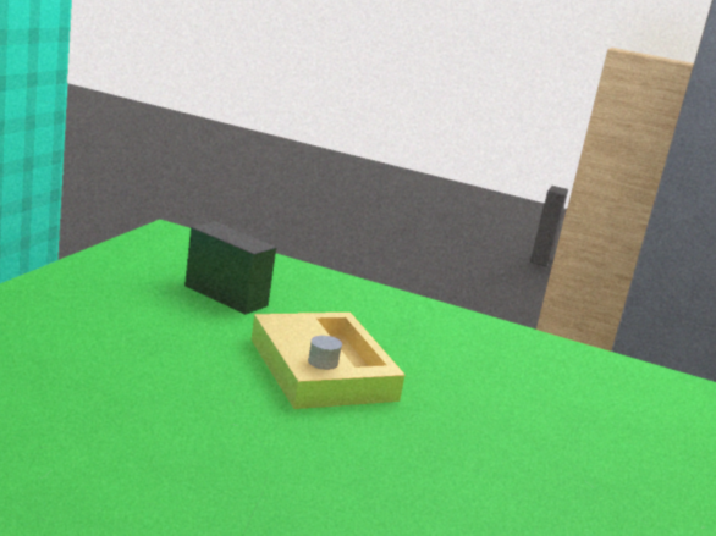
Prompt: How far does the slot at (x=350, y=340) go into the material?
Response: 2.0 cm.

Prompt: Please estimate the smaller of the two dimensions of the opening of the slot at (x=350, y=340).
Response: 3.3 cm.

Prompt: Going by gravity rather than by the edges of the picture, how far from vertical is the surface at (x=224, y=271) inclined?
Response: 0°.

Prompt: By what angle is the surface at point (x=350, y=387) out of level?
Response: 90°.

